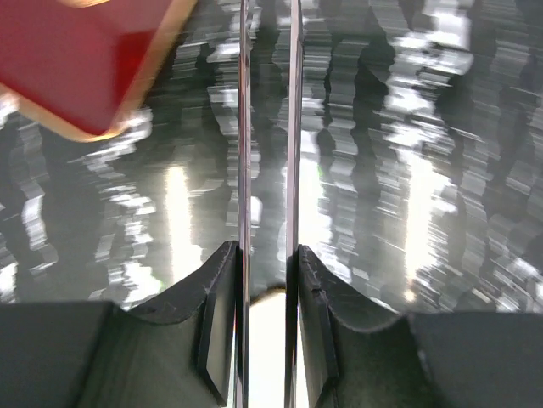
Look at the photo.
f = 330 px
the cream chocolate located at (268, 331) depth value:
35 centimeters.
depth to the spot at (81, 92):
27 centimeters.
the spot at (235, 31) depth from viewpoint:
28 centimeters.
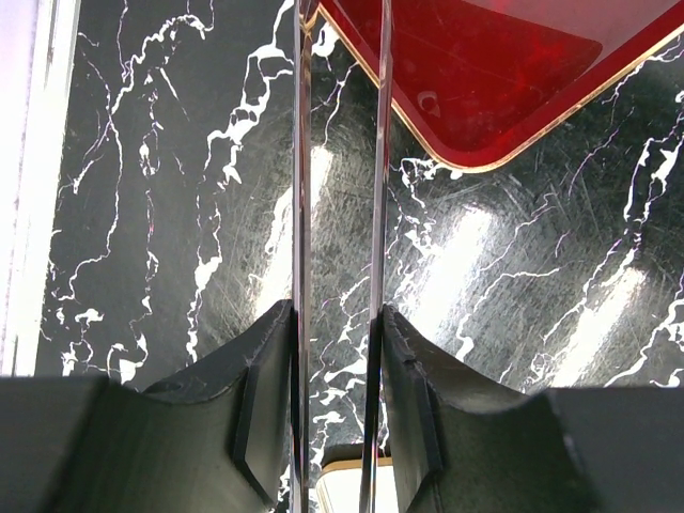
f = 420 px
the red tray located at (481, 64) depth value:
21 centimeters.
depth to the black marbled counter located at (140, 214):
27 centimeters.
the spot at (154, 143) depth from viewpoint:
25 centimeters.
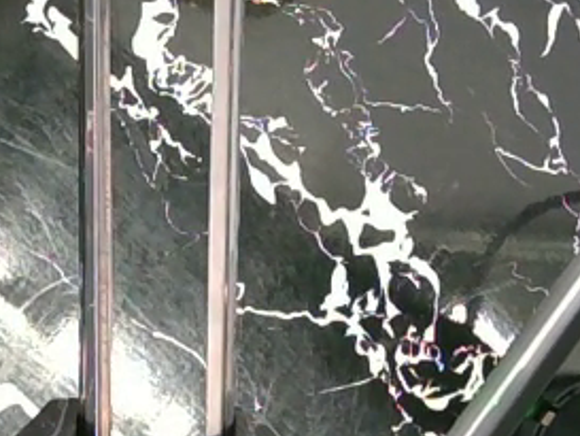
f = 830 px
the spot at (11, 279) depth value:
27 centimeters.
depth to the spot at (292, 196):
32 centimeters.
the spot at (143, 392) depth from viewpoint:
30 centimeters.
